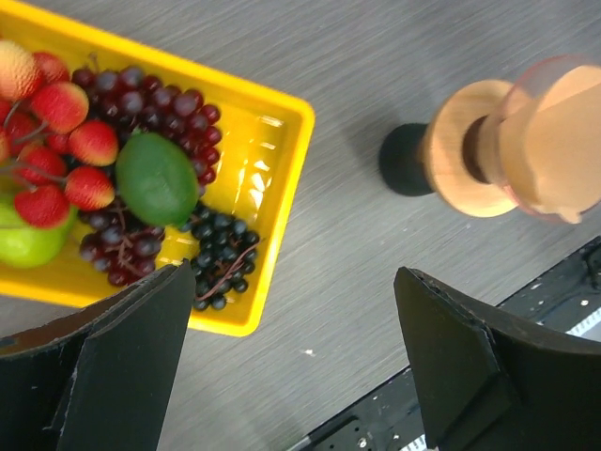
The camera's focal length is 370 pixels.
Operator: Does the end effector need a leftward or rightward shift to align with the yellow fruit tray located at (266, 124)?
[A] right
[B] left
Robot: [B]
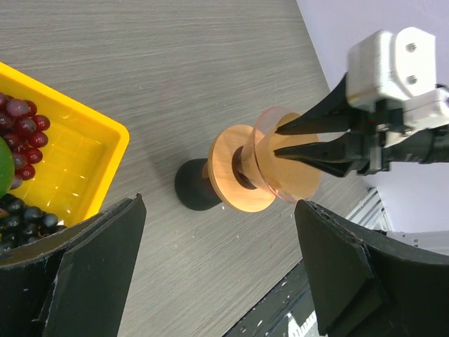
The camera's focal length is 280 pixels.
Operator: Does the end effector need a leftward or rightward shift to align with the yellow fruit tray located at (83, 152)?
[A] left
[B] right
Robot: [A]
